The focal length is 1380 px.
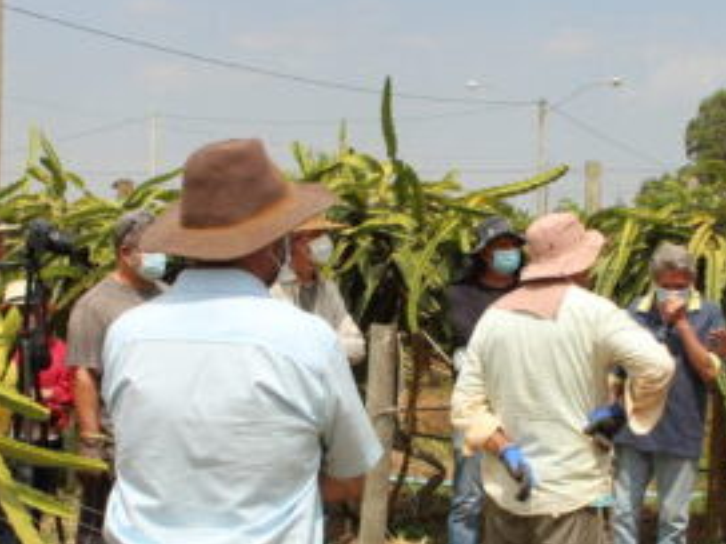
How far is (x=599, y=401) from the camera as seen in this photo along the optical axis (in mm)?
4717

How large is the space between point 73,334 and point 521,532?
199 centimetres

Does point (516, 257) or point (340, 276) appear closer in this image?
point (516, 257)

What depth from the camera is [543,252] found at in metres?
4.77

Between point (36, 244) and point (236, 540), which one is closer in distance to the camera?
point (236, 540)

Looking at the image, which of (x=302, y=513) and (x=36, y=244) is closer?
(x=302, y=513)

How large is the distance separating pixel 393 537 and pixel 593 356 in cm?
371

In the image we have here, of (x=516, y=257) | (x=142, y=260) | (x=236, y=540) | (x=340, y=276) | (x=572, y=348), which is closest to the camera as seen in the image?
(x=236, y=540)

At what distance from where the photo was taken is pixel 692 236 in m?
7.17

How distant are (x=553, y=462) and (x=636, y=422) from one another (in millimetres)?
308

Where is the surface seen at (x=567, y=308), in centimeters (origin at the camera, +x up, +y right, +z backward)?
(-12, 70, -467)

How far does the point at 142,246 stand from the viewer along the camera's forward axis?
2688 millimetres

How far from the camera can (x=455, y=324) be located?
268 inches

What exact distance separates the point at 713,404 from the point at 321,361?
533cm

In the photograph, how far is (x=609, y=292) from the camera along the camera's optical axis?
7.17 metres

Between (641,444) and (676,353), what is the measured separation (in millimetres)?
469

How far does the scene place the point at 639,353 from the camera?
179 inches

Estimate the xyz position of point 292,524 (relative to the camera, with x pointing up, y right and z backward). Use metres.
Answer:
(-0.49, -0.14, -2.66)

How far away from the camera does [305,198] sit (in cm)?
286

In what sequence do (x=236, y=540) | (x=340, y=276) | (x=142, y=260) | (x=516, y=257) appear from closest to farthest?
(x=236, y=540)
(x=142, y=260)
(x=516, y=257)
(x=340, y=276)

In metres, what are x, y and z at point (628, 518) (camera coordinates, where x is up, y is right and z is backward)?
(-1.14, 1.23, -6.31)

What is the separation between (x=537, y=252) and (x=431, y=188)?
2.96 m

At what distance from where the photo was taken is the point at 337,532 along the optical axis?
8.07m
